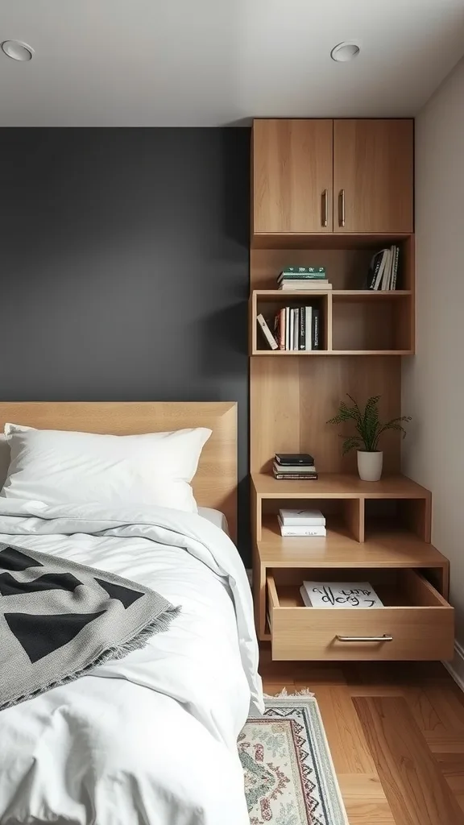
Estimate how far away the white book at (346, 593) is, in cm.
236.9
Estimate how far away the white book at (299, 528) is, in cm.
254.3
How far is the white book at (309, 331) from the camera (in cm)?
265.8
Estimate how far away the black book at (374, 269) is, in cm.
270.3
